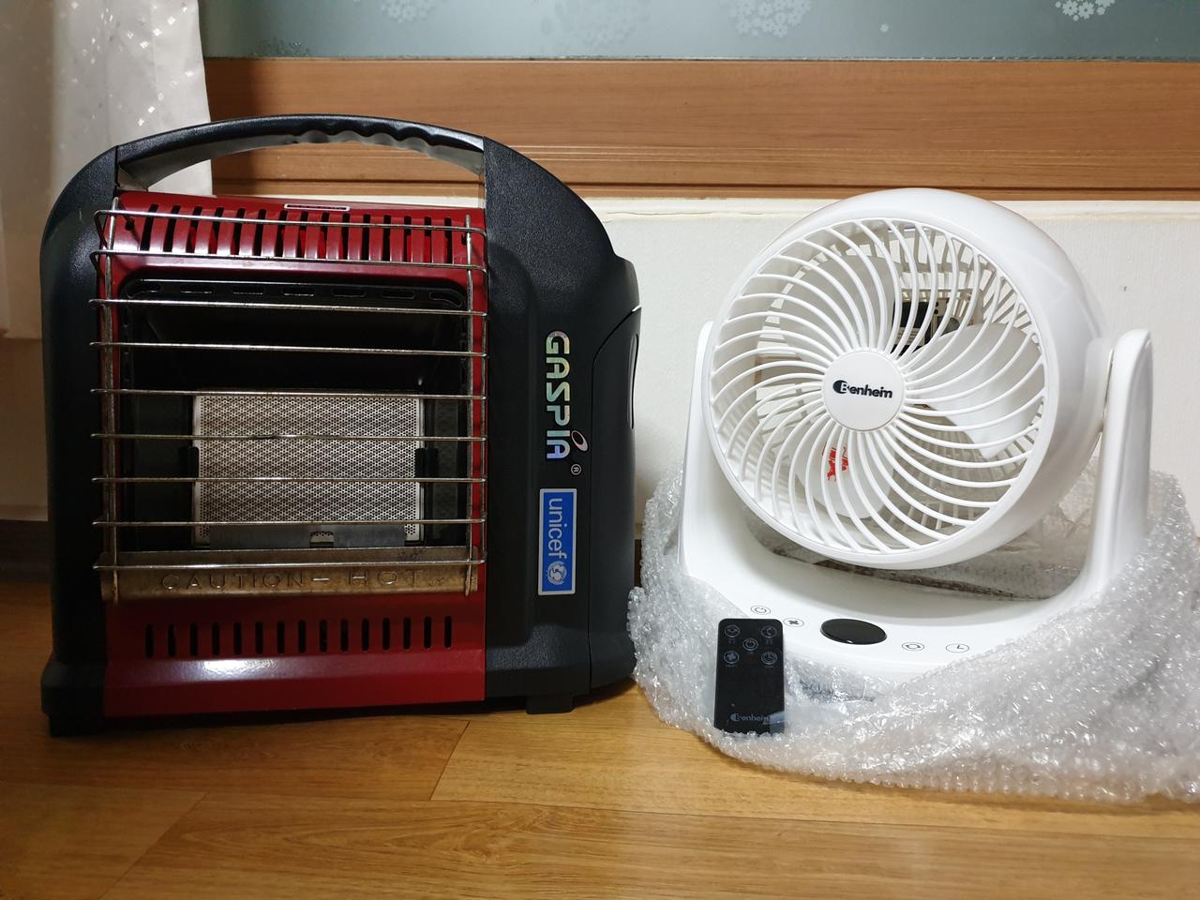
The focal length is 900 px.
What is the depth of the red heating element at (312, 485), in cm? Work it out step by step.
Opposite edges: (286, 200), (286, 711)
Real span ≈ 30.0 cm
Span in the image = 711 − 200 = 511 px
Depth = focal length × real span ÷ span in the image = 900 × 30.0 ÷ 511 = 52.8 cm
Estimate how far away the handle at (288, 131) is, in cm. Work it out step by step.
Opposite edges: (113, 154), (482, 142)
Real span ≈ 23.7 cm
Span in the image = √((482 − 113)² + (154 − 142)²) = 369 px
Depth = focal length × real span ÷ span in the image = 900 × 23.7 ÷ 369 = 57.8 cm
